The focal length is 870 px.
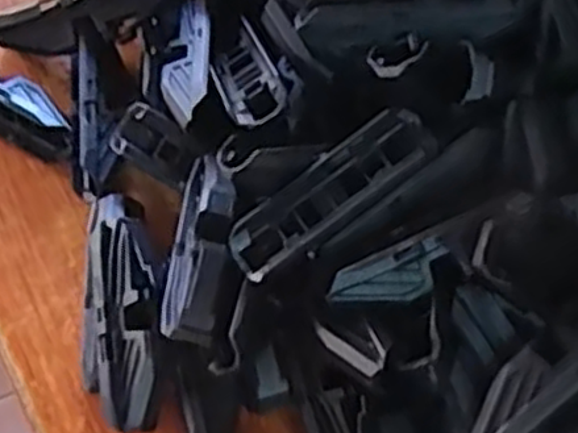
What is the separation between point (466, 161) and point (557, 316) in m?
0.059

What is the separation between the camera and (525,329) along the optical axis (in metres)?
0.277

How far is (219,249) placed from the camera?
28.7 cm

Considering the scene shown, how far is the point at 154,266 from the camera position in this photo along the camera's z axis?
0.987 ft

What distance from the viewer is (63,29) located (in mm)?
353

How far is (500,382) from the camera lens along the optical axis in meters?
0.260

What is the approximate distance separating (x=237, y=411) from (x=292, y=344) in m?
0.033

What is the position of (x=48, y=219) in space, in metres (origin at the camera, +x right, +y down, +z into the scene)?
(-0.092, 0.002, 0.341)

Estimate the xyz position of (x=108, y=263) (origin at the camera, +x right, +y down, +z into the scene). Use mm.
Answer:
(-62, 17, 302)

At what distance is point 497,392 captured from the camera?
259 mm

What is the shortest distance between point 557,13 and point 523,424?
138mm

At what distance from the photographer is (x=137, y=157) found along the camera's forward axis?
33.1cm

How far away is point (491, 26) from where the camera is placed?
0.976 feet

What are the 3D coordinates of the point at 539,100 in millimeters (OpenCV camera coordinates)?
(81, -37, 286)

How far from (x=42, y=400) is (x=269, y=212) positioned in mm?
108

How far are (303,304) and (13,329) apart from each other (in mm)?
108

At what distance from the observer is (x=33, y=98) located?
0.346 metres
